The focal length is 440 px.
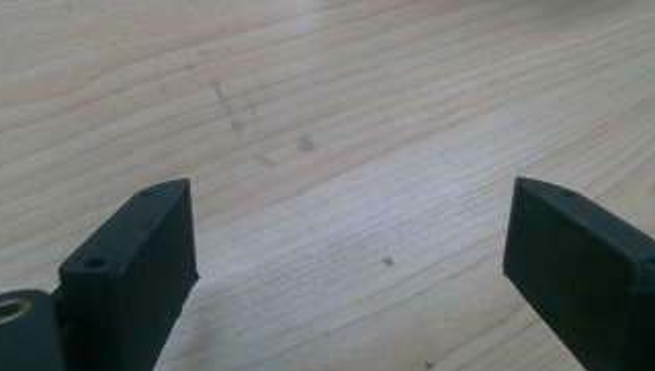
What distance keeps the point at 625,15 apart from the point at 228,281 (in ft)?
0.751

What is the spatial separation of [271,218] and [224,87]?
0.182 ft

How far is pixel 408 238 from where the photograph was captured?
146 millimetres

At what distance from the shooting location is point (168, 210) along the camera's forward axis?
82 mm

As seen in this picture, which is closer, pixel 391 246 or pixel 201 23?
pixel 391 246

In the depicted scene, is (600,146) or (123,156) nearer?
(123,156)

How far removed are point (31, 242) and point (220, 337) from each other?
62mm

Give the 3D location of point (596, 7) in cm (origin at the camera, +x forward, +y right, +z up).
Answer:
(22.4, 13.3, 8.8)

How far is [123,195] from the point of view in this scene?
13.6 centimetres

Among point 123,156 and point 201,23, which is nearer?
point 123,156

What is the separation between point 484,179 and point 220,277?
9.8 centimetres

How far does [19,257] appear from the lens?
0.122m

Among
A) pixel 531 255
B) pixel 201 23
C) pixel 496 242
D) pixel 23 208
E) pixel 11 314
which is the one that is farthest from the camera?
pixel 201 23

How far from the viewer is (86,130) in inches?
5.69

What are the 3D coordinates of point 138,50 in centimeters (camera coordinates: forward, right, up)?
(16.4, -7.2, 5.2)

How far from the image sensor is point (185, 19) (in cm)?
17.5

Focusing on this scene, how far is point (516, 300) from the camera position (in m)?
0.142

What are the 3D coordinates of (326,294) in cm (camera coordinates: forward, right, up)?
(13.3, 0.0, -3.2)

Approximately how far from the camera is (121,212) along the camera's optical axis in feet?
0.265

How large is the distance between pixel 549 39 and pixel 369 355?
0.165 metres

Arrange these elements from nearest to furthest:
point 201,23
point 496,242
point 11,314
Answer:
point 11,314 → point 496,242 → point 201,23

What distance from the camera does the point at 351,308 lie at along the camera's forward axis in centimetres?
13.2

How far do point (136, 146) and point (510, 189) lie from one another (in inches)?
5.18
